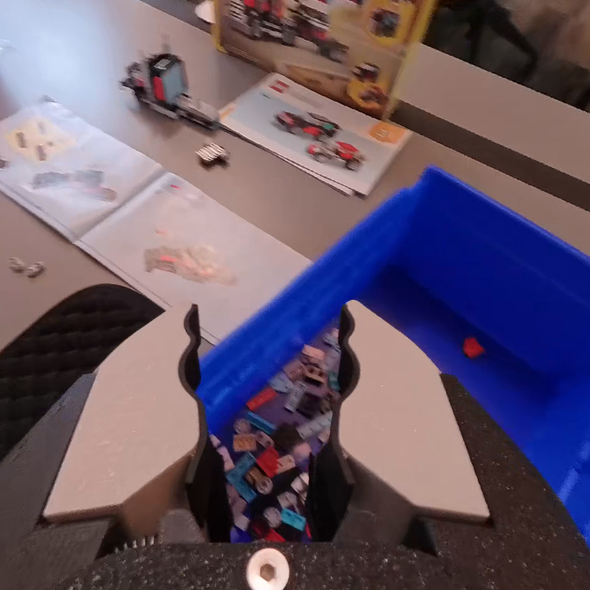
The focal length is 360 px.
Roughly how far is the point at (93,468) from the point at (358,514) in the actual scene?
1: 26 mm
2: 14 mm
3: 50 mm
4: 95 mm
=> 3
Range to the point at (93,468)?
1: 63 mm
2: 131 mm
3: 275 mm
=> 1
How far away from the viewer does the point at (545,317) sit?
1: 286 mm
2: 94 mm
3: 498 mm
4: 164 mm
=> 1
Estimate the camera's range to the point at (290,196).
1: 254 mm
2: 163 mm
3: 105 mm
4: 397 mm
=> 4
What distance is the point at (260,272) from the camera at?
1: 341 mm
2: 498 mm
=> 1
